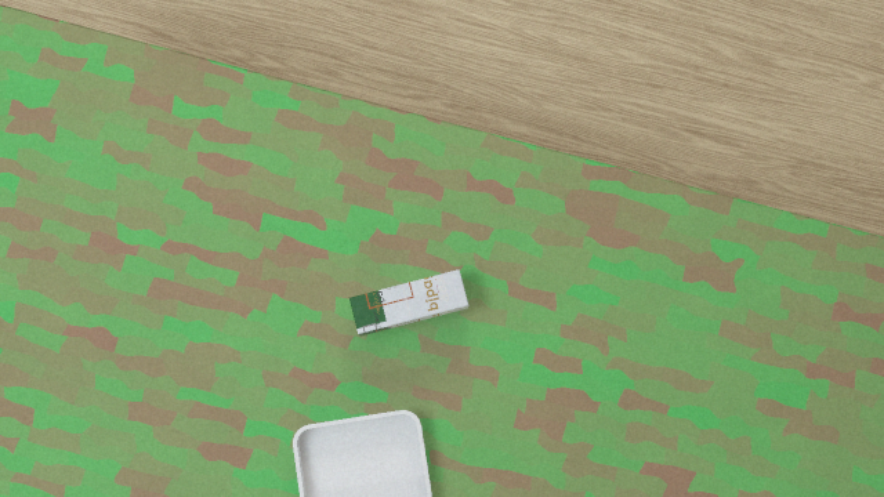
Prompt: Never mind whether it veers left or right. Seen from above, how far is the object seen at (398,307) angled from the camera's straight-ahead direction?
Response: 76 degrees

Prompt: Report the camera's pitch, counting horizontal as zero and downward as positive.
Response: 83 degrees

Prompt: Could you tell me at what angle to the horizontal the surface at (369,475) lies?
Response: 0 degrees

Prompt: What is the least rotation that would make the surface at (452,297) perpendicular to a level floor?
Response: 90 degrees

